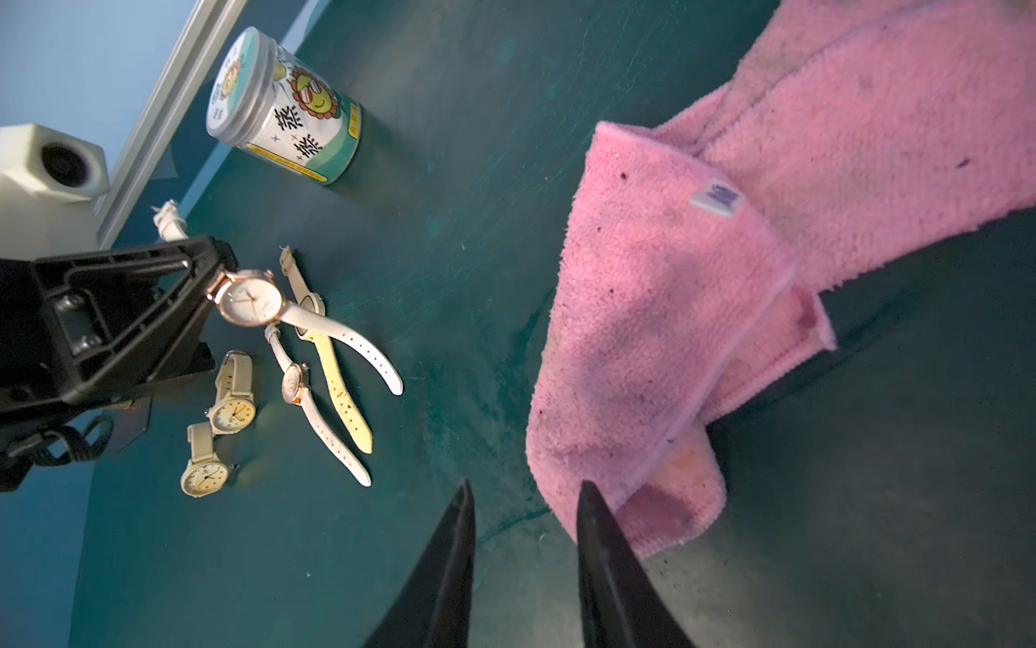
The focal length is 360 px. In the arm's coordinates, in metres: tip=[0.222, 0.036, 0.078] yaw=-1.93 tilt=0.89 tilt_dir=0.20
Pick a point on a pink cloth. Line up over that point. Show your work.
Pink cloth: at (673, 336)
Going straight down, the gripper lands at: (579, 486)
Gap right in the picture ≈ 0.032 m
Gap up in the picture ≈ 0.048 m
Picture right, in the arm's axes = (cos(yaw), sin(yaw)) = (cos(-1.93), sin(-1.93)) = (-0.352, -0.936)
Picture up, in the arm's axes = (-sin(yaw), cos(yaw)) = (0.936, -0.352)
Move = gap right × picture right + gap up × picture up = 0.032 × (-0.352, -0.936) + 0.048 × (0.936, -0.352) = (0.034, -0.047) m
Goal = tip + move = (0.222, 0.036) + (0.034, -0.047) = (0.256, -0.011) m
Distance to move = √(0.034² + (-0.047)²) = 0.058 m
Lined up before moving (within 0.02 m)? 0.058 ≥ 0.02, so no
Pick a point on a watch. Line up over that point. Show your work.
Watch: at (264, 306)
Going straight down, the gripper lands at: (579, 486)
Gap right in the picture ≈ -0.160 m
Gap up in the picture ≈ 0.071 m
Picture right, in the arm's axes = (cos(yaw), sin(yaw)) = (cos(-1.93), sin(-1.93)) = (-0.352, -0.936)
Picture up, in the arm's axes = (-sin(yaw), cos(yaw)) = (0.936, -0.352)
Move = gap right × picture right + gap up × picture up = -0.160 × (-0.352, -0.936) + 0.071 × (0.936, -0.352) = (0.123, 0.125) m
Goal = tip + move = (0.222, 0.036) + (0.123, 0.125) = (0.345, 0.161) m
Distance to move = √(0.123² + 0.125²) = 0.175 m
Lined up before moving (within 0.02 m)? 0.175 ≥ 0.02, so no
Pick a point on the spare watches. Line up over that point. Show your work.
Spare watches: at (230, 412)
Going straight down, the gripper lands at: (579, 486)
Gap right in the picture ≈ -0.344 m
Gap up in the picture ≈ 0.016 m
Picture right, in the arm's axes = (cos(yaw), sin(yaw)) = (cos(-1.93), sin(-1.93)) = (-0.352, -0.936)
Picture up, in the arm's axes = (-sin(yaw), cos(yaw)) = (0.936, -0.352)
Move = gap right × picture right + gap up × picture up = -0.344 × (-0.352, -0.936) + 0.016 × (0.936, -0.352) = (0.136, 0.316) m
Goal = tip + move = (0.222, 0.036) + (0.136, 0.316) = (0.358, 0.352) m
Distance to move = √(0.136² + 0.316²) = 0.344 m
Lined up before moving (within 0.02 m)? 0.344 ≥ 0.02, so no
